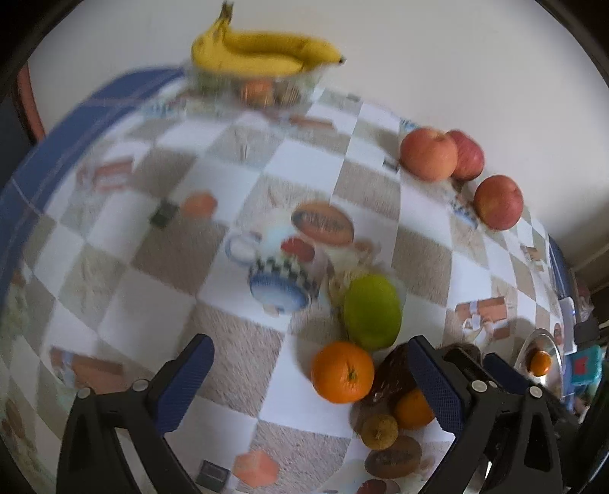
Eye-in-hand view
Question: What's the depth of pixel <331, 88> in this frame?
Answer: 304 millimeters

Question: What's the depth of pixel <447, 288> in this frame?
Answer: 192 millimeters

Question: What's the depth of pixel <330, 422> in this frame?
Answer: 132 millimeters

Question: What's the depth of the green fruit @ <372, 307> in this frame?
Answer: 136 millimeters

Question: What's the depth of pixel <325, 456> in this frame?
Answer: 121 millimeters

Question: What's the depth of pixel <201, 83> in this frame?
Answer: 223 millimeters

